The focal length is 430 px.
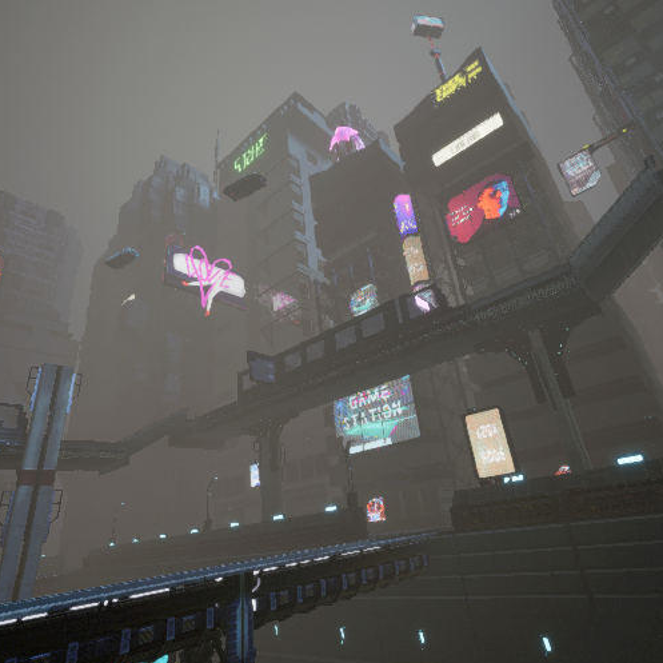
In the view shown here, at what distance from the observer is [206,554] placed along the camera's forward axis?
38.4 m

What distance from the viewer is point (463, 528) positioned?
23.9 metres

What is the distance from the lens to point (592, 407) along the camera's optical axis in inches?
1165

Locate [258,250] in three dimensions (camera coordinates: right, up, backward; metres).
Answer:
(-12.26, 13.96, -71.87)

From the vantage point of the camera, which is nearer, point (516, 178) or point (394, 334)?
point (394, 334)

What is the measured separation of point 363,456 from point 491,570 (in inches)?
874

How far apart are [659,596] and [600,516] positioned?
3.27 m

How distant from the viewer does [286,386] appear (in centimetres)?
3613

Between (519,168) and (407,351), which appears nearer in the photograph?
(407,351)

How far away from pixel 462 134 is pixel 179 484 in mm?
64323

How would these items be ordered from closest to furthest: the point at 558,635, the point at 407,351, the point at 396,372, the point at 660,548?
the point at 660,548 → the point at 558,635 → the point at 407,351 → the point at 396,372

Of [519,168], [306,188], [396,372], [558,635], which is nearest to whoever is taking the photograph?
[558,635]

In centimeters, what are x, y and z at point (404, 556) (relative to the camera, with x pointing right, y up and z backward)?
(400, -1204, -2354)

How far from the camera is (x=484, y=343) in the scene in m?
28.6

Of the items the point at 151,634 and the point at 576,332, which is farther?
the point at 576,332

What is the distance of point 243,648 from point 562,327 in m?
22.7

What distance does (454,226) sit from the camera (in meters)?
38.9

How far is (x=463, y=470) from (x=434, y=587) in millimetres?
18158

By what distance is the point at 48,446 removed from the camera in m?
33.2

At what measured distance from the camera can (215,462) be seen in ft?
220

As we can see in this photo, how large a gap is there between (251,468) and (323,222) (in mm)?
34354

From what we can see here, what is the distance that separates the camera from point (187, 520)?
67456 millimetres

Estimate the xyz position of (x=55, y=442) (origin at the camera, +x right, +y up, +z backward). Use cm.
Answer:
(-2082, -825, -3355)
